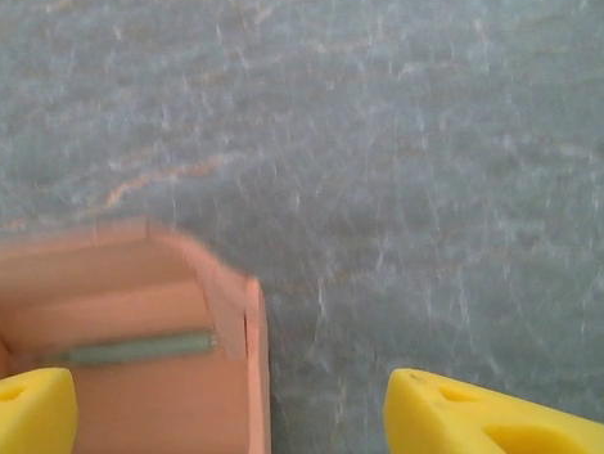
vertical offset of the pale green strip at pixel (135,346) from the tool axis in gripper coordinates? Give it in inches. 4.6 down
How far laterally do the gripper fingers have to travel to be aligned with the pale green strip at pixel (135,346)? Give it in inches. 2.0 left
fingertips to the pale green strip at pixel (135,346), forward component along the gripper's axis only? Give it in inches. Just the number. 5.6
